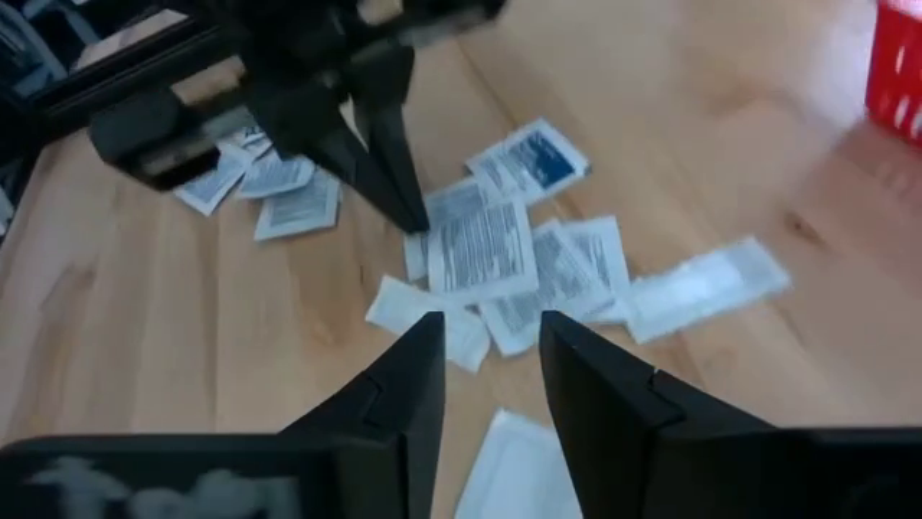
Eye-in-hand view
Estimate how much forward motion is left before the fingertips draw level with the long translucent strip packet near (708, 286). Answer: 6.9 cm
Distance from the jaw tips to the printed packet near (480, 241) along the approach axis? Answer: 11.5 cm
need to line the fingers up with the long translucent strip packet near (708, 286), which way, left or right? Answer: right
